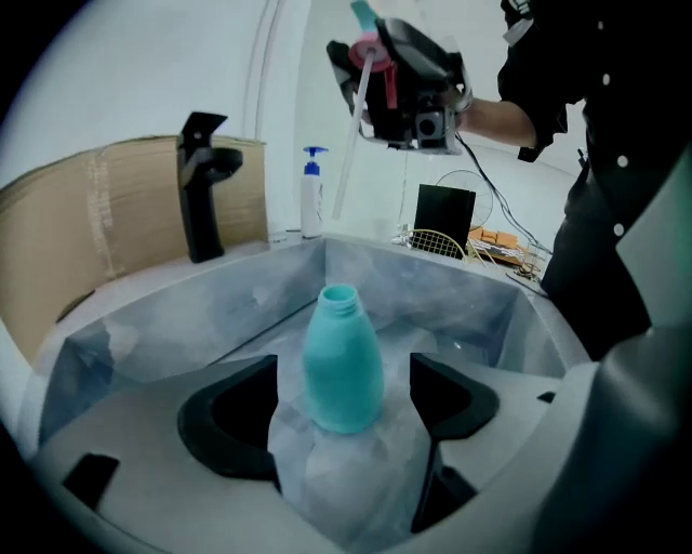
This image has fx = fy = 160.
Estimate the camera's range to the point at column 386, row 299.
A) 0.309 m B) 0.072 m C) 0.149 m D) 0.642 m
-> A
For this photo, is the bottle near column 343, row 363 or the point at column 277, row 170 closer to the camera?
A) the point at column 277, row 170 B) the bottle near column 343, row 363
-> B
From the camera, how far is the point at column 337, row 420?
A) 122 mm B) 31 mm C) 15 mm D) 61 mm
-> A
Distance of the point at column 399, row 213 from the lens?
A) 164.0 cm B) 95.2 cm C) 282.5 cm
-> A
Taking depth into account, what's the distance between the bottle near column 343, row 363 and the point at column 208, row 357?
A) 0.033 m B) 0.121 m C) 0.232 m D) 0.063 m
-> C
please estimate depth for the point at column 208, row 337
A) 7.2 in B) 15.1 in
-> A
